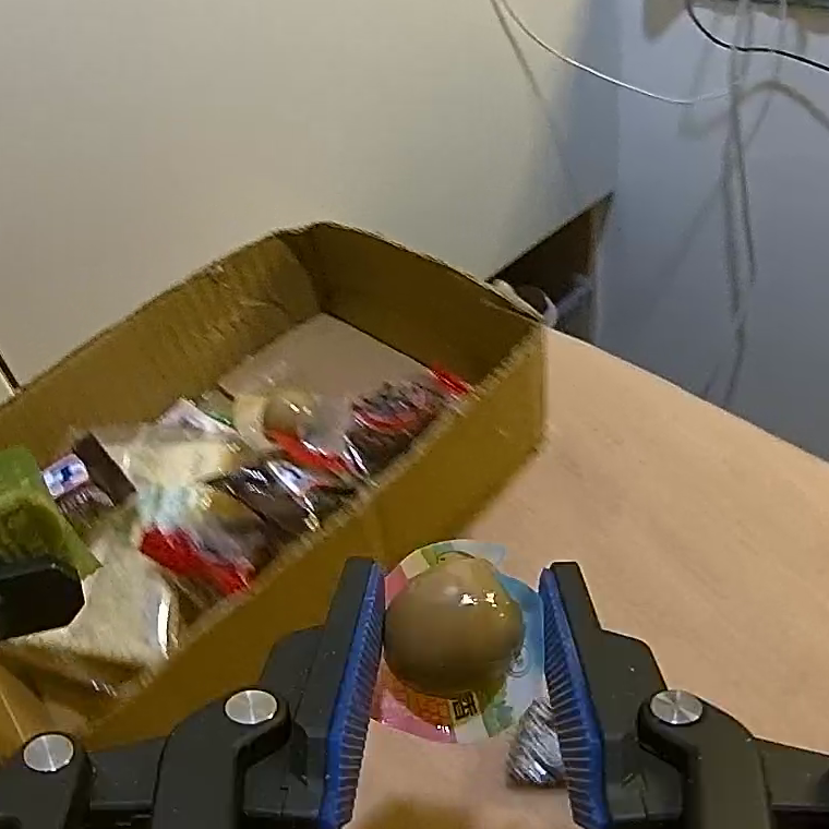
Operator: Find the true width of the round brown sweet at (452, 628). Measure in inches.
Robot: 1.0 inches
Operator: Estimate the camera's range to the cardboard box at (416, 303). Measure in inches.
Robot: 12.6 inches
Operator: distance from camera to the round brown sweet at (452, 628)? Measure in inches.
Robot: 4.4 inches
